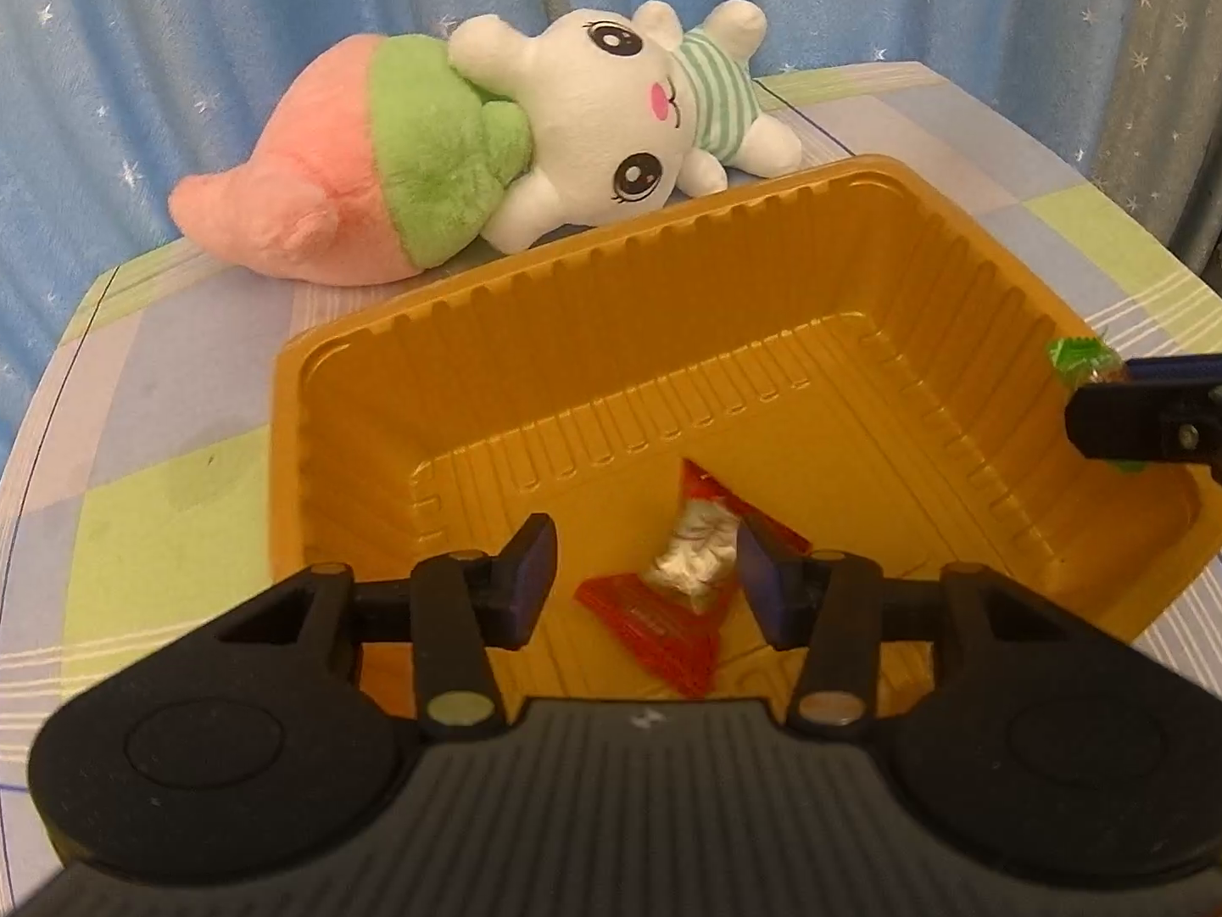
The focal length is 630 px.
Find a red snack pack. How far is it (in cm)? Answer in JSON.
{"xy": [666, 612], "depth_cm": 17.8}
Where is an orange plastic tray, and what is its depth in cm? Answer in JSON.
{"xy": [826, 337], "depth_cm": 27.9}
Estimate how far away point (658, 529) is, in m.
0.226
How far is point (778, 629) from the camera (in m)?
0.097
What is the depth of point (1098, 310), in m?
0.278
